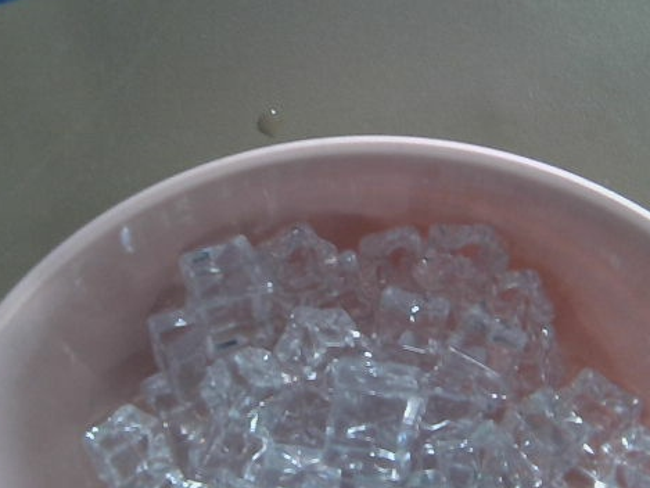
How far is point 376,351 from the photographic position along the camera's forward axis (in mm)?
181

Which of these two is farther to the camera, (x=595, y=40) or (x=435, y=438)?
(x=595, y=40)

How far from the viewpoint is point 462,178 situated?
5.36 inches

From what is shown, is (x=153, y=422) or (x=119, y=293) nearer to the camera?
(x=119, y=293)

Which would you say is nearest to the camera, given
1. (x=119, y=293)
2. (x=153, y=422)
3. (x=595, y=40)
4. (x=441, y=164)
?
(x=441, y=164)

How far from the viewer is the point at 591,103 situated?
0.707 feet

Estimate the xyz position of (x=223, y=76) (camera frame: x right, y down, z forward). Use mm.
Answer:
(-36, -59, 223)

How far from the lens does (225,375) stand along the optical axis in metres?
0.18

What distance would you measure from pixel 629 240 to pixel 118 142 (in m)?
0.17

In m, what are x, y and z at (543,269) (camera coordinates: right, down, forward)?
(0.059, 0.007, 0.173)

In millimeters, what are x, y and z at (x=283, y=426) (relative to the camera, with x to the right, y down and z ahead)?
(-12, 51, 183)

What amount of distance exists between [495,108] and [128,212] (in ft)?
0.45

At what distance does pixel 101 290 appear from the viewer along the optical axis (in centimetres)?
15.3

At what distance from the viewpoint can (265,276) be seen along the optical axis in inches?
7.15

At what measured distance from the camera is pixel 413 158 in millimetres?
125

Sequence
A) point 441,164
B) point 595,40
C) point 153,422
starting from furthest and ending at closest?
1. point 595,40
2. point 153,422
3. point 441,164

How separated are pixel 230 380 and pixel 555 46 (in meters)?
0.15

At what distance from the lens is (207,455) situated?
18.7 cm

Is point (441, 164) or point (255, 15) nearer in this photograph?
point (441, 164)

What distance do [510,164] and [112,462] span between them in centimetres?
14.3

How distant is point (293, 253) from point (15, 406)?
79 mm

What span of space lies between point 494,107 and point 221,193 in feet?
0.39

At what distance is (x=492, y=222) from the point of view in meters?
0.17
